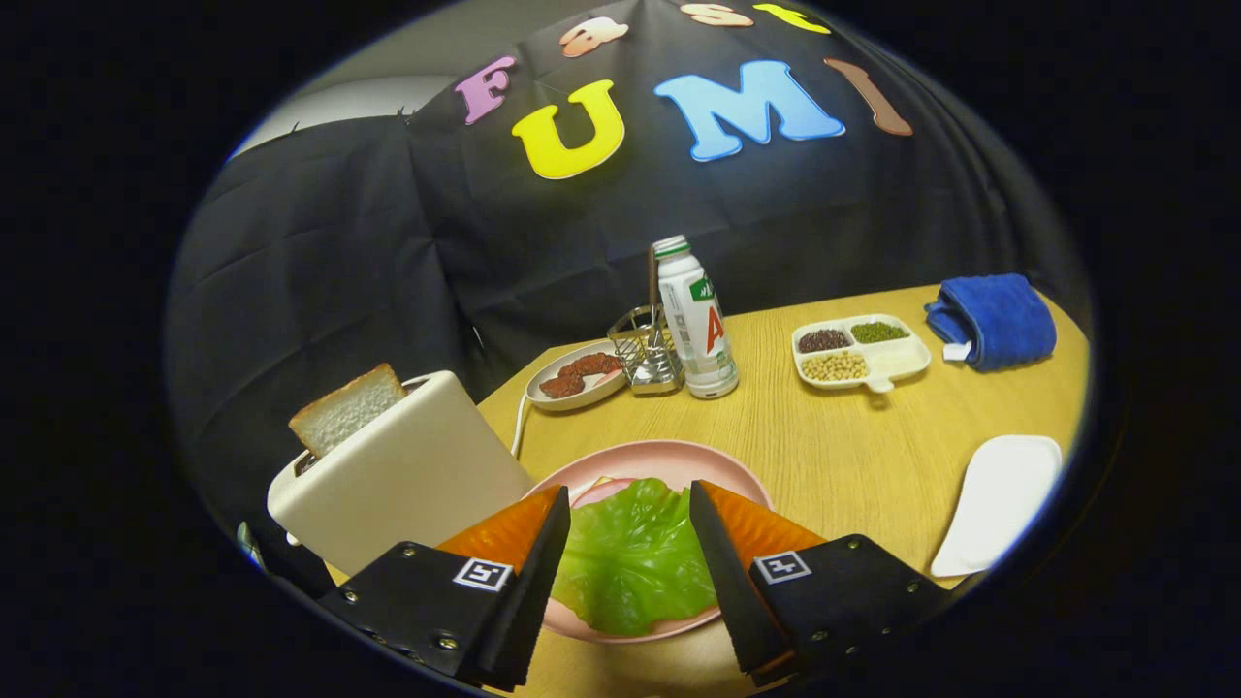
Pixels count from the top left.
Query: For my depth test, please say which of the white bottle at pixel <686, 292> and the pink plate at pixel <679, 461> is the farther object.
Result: The farther one is the white bottle.
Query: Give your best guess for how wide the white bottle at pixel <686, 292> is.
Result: I'd say 5.7 cm.
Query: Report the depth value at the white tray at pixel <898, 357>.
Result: 24.7 cm.
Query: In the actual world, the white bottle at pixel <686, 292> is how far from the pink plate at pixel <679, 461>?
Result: Around 18.1 cm, point to point.
